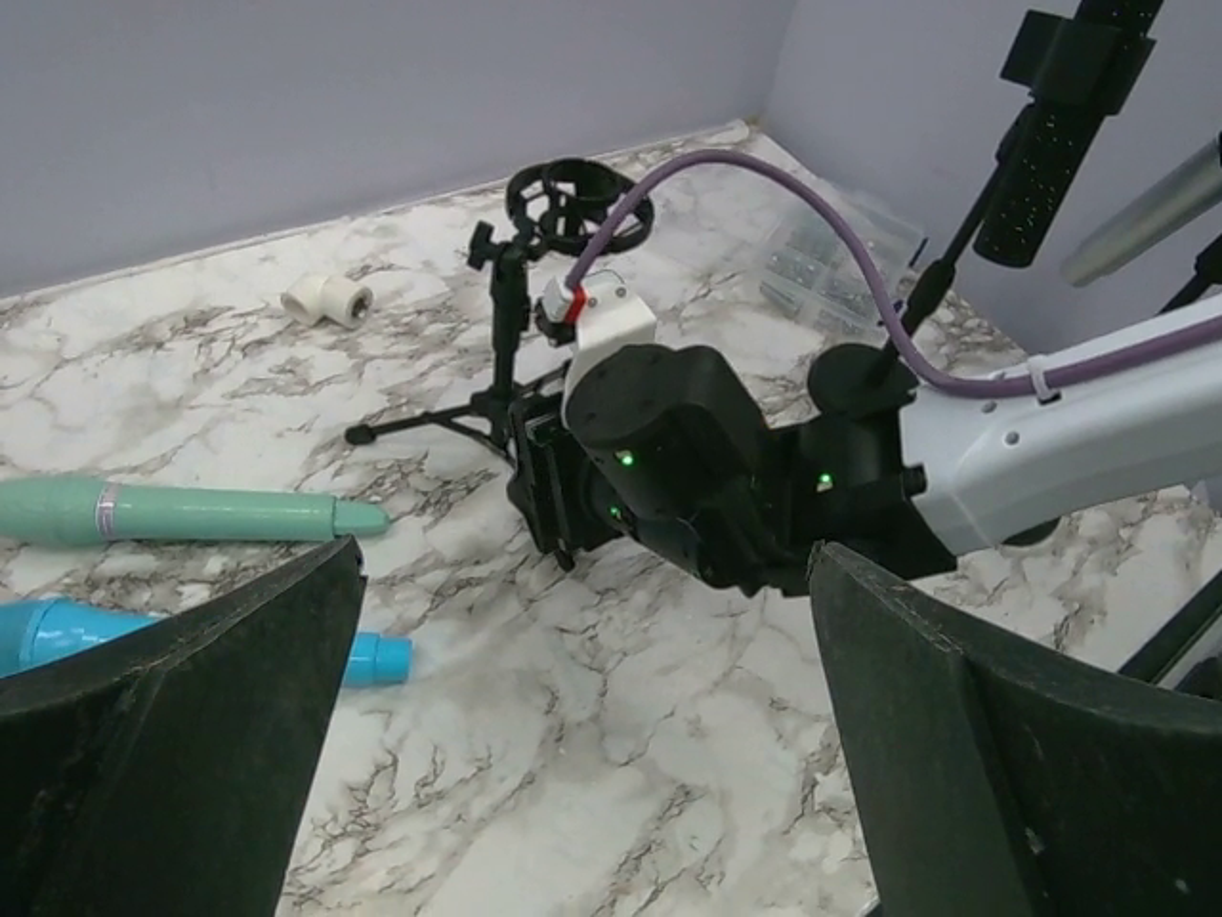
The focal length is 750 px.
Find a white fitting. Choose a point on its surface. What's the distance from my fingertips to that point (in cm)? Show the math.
Where the fingertips would meet: at (584, 562), depth: about 14.9 cm
White fitting: at (319, 297), depth: about 61.1 cm
Ahead = object depth - fingertip depth = 61.1 - 14.9 = 46.2 cm
Right of the fingertips: about -23.7 cm
Down from the fingertips: about -15.9 cm
Distance = sqrt(ahead^2 + right^2 + down^2) = sqrt(46.2^2 + (-23.7)^2 + (-15.9)^2) = 54.3 cm
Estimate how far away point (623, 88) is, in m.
0.82
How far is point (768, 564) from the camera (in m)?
0.34
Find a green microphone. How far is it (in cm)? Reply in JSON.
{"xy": [62, 511], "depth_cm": 45.8}
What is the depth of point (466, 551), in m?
0.53
